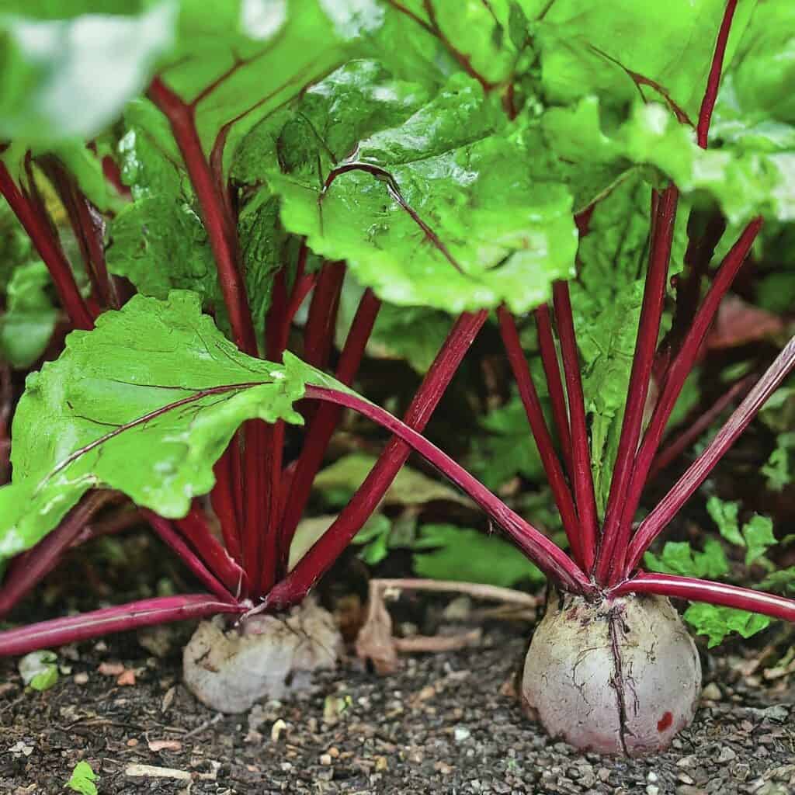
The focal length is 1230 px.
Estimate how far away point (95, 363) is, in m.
0.434
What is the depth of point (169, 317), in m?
0.442
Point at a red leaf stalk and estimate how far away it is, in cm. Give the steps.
Pixel: (640, 379)
Endpoints: (605, 583), (671, 185)
Apparent size = √((671 - 605)² + (583 - 185)²) = 403 px
True size ≈ 14.9 cm
Depth = focal length · true size / apparent size = 1230 · 14.9 / 403 = 45.5 cm
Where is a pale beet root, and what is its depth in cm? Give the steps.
Pixel: (612, 673)
Endpoints: (526, 659), (699, 688)
Apparent size = √((699 - 526)² + (688 - 659)²) = 175 px
True size ≈ 6.6 cm
Depth = focal length · true size / apparent size = 1230 · 6.6 / 175 = 46.4 cm
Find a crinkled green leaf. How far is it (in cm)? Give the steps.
Pixel: (438, 192)
Endpoints: (262, 134), (571, 251)
Apparent size = √((571 - 262)² + (251 - 134)²) = 330 px
True size ≈ 11.3 cm
Depth = focal length · true size / apparent size = 1230 · 11.3 / 330 = 42.1 cm
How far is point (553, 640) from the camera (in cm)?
46.5
